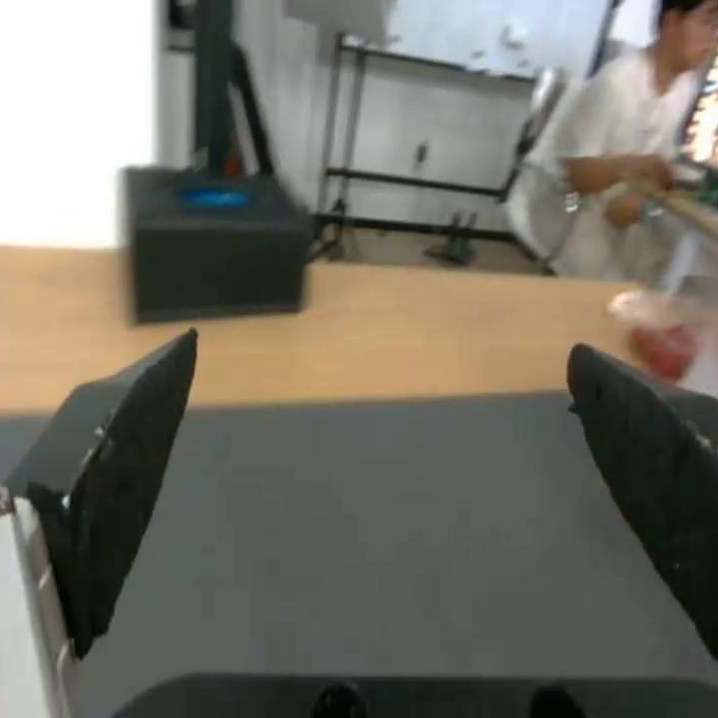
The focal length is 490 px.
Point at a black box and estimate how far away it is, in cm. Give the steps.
Location: (219, 245)
Edges: (128, 245), (313, 232)
Span in the image = sqrt((313 - 128)**2 + (245 - 232)**2) = 185 px
True span ~ 19.6 cm
Depth = focal length * true span / span in the image = 490 * 19.6 / 185 = 51.9 cm
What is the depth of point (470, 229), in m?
3.42
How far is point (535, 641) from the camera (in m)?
0.34
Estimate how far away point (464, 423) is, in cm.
50.3
